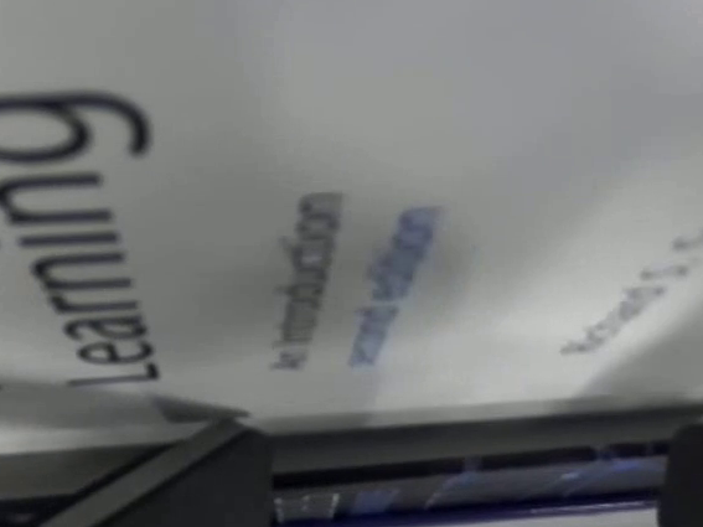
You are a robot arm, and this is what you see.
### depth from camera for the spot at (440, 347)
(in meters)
0.104 m

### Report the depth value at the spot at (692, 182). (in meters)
0.072 m

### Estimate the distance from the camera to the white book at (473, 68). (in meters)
0.054 m

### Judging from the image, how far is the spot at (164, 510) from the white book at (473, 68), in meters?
0.078 m

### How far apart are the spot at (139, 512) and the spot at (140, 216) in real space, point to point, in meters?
0.054 m

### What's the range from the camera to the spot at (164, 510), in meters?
0.109 m

